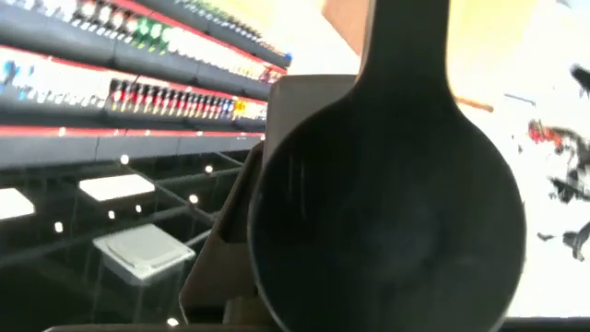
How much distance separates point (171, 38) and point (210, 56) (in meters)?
0.572

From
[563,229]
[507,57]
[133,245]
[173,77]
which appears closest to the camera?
[507,57]

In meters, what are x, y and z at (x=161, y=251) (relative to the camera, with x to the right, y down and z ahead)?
(-1.725, 1.158, 3.973)

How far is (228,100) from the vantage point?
3738 mm

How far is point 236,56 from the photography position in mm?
3581

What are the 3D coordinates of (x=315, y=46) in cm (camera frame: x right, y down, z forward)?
(4.7, -23.6, 60.5)

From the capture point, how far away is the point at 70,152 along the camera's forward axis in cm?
244.9

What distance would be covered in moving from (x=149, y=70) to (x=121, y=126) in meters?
0.568

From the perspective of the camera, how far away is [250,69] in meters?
3.915

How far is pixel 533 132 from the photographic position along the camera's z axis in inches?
83.62

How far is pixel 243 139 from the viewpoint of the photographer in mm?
4423

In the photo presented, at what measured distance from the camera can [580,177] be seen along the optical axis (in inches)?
64.74

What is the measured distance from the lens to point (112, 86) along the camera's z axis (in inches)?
96.17

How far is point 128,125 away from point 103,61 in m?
0.630

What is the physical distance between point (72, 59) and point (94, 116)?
48.8cm

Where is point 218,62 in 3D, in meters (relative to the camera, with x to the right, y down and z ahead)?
(-0.828, -1.147, 3.401)

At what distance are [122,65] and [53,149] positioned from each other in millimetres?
852

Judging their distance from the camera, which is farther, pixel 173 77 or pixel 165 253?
pixel 165 253

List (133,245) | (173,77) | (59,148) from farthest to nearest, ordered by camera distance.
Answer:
(133,245), (173,77), (59,148)

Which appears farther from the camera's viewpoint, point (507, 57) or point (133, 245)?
point (133, 245)

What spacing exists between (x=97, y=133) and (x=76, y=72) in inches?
21.67

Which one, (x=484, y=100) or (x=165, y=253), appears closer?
(x=484, y=100)

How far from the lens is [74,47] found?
82.40 inches
